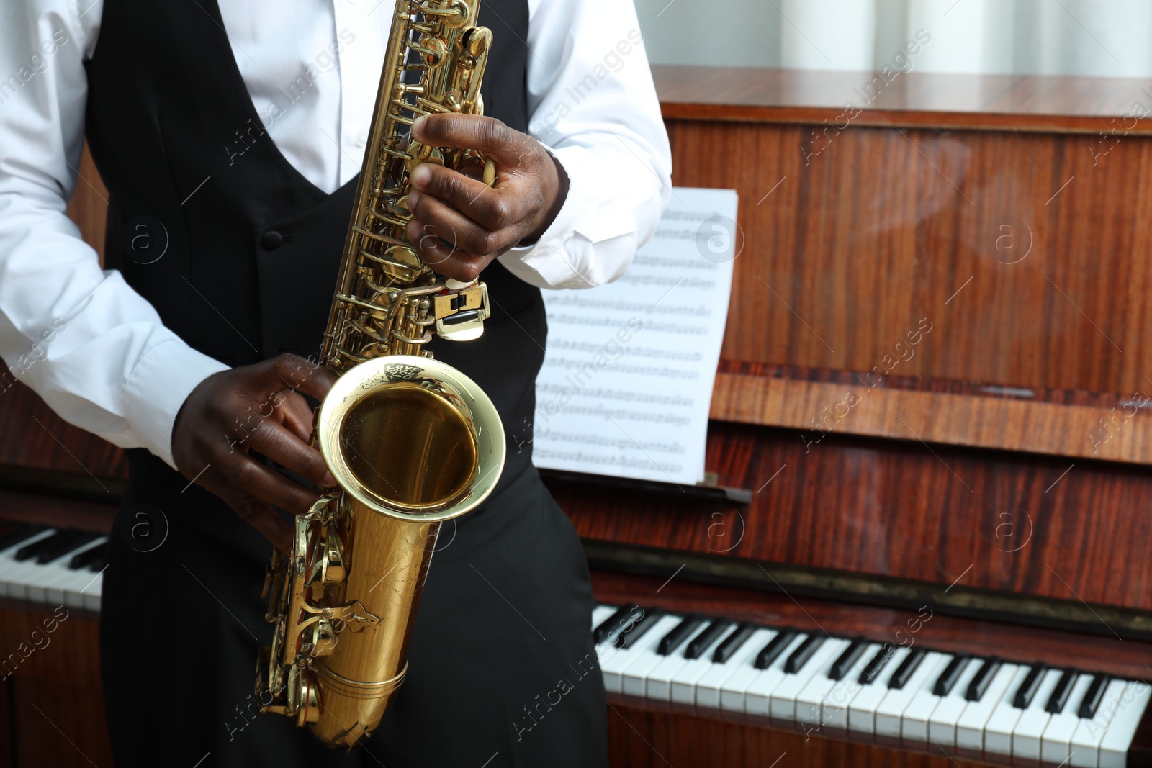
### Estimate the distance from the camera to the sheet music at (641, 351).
Around 1.4 m

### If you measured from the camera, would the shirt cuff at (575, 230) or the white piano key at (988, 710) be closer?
The shirt cuff

